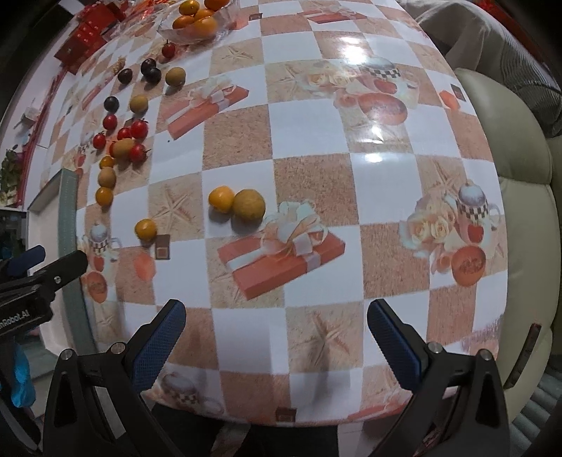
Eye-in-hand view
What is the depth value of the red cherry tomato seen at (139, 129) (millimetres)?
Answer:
187 millimetres
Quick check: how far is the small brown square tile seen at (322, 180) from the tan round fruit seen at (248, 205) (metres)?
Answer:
0.066 metres
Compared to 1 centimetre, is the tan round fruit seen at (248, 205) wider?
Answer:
Yes
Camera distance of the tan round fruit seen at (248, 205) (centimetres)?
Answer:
15.9 centimetres
